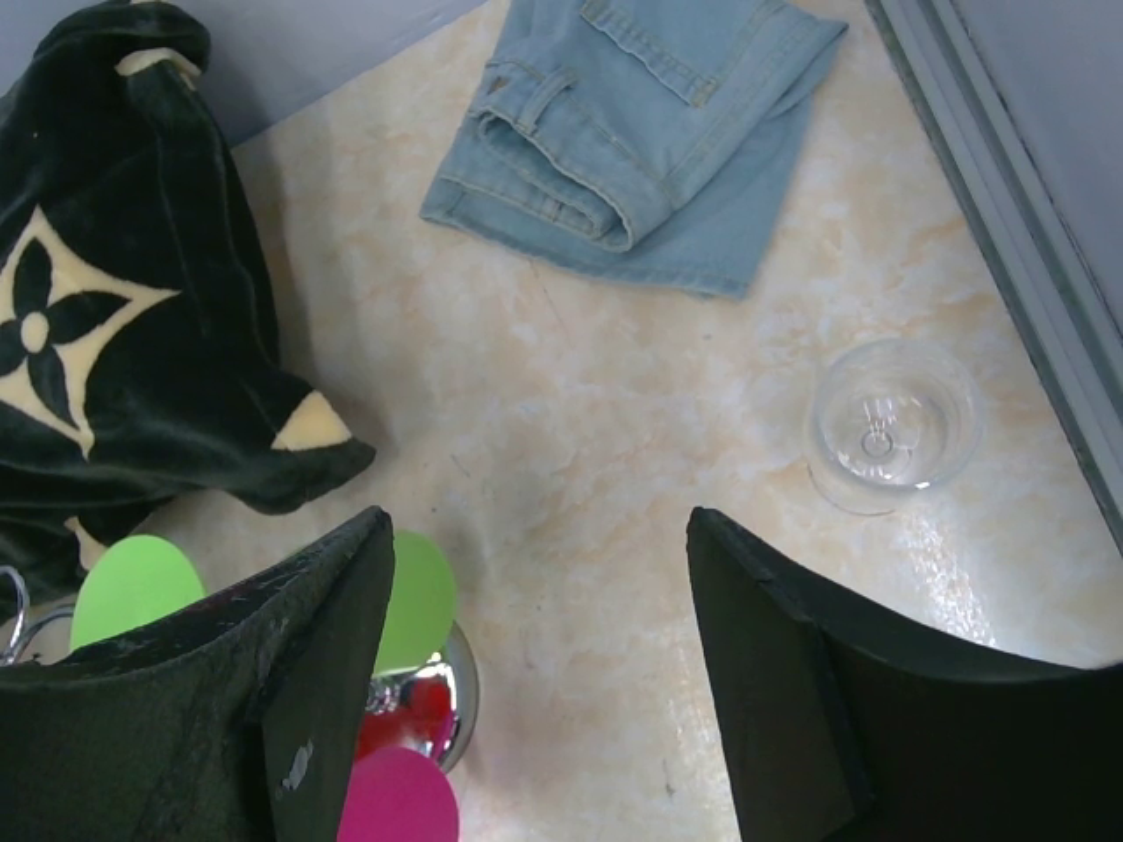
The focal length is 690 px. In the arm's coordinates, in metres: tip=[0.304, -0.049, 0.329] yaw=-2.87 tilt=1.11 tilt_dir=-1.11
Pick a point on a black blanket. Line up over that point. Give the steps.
Black blanket: pixel (146, 393)
Where the gripper would land: (724, 553)
Error right in the image ≈ -0.320 m
Error up in the image ≈ 0.091 m
Image right, in the arm's axes = (cos(yaw), sin(yaw)) = (cos(-2.87), sin(-2.87)) = (-0.963, -0.268)
Image up, in the arm's axes = (-sin(yaw), cos(yaw)) = (0.268, -0.963)
Move = error right · image right + error up · image up = -0.320 · (-0.963, -0.268) + 0.091 · (0.268, -0.963) = (0.333, -0.002) m
Target = tip + move = (0.304, -0.049) + (0.333, -0.002) = (0.637, -0.051) m
Distance to move = √(0.333² + (-0.002)²) = 0.333 m
Lined up to begin with (within 0.02 m)? 0.333 ≥ 0.02, so no
